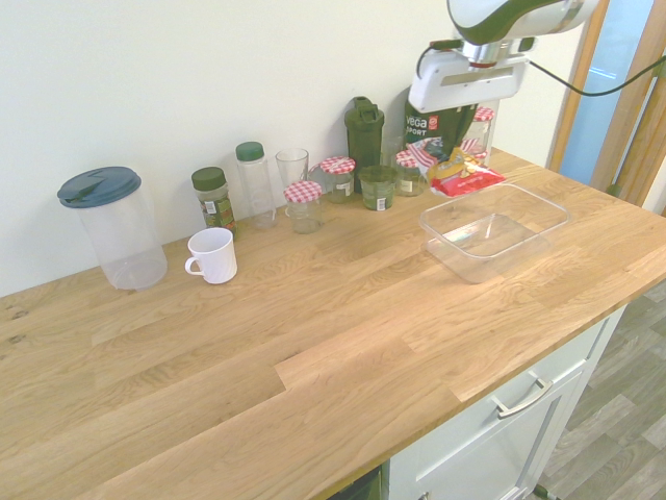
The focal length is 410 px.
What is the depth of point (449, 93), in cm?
61.1
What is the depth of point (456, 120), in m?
0.665
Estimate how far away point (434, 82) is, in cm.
58.6
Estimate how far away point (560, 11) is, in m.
0.449
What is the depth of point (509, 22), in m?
0.417
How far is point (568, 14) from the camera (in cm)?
45.7
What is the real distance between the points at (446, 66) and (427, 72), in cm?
3.0
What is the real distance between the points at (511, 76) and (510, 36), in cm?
21.3
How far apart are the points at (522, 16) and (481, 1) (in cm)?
4.5
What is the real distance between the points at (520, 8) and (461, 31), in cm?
7.1
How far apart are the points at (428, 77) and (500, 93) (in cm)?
15.7
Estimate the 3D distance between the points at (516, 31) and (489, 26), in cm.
3.8
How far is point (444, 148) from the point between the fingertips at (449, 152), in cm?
1.2
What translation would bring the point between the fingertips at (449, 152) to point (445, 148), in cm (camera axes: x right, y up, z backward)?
-0.8, 0.5, 0.9
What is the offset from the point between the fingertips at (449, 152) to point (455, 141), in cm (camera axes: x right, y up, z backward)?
0.2, 1.2, 2.9
